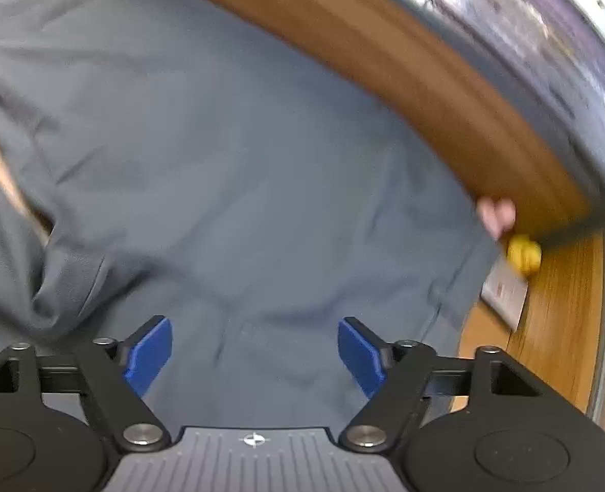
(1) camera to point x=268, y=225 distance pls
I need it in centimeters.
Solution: Its depth is about 29.5 centimeters.
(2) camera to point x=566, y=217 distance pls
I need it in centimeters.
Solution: Its depth is about 35.3 centimeters.
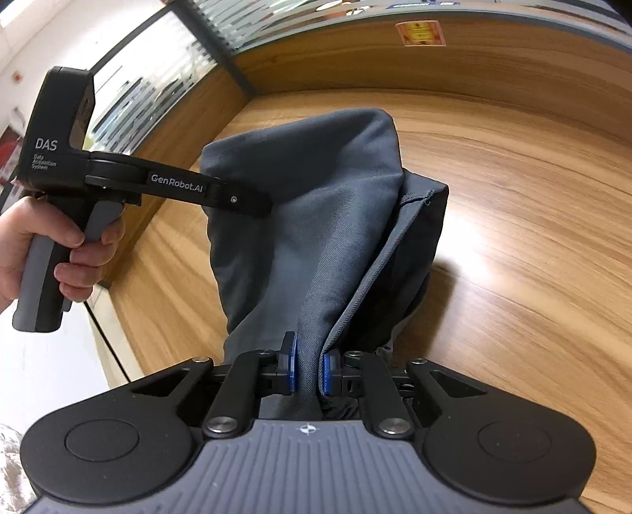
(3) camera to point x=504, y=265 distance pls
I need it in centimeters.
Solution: Its depth is about 21.1 centimeters.
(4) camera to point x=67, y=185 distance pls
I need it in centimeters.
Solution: Its depth is about 11.9 centimeters.
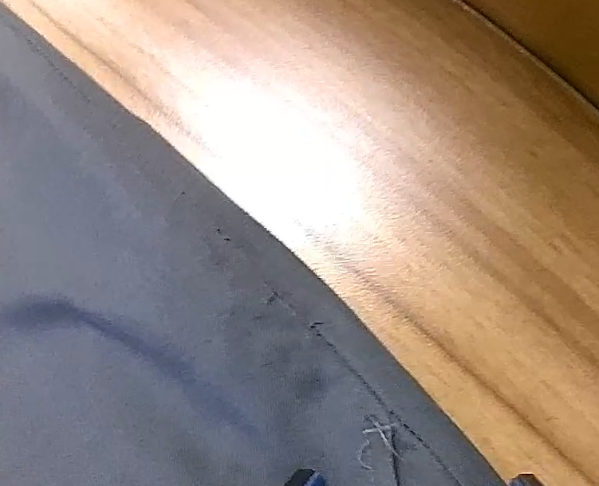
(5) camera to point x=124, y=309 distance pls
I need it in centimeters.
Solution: Its depth is about 15.7 centimeters.
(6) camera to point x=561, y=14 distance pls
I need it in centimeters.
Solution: Its depth is about 14.5 centimeters.
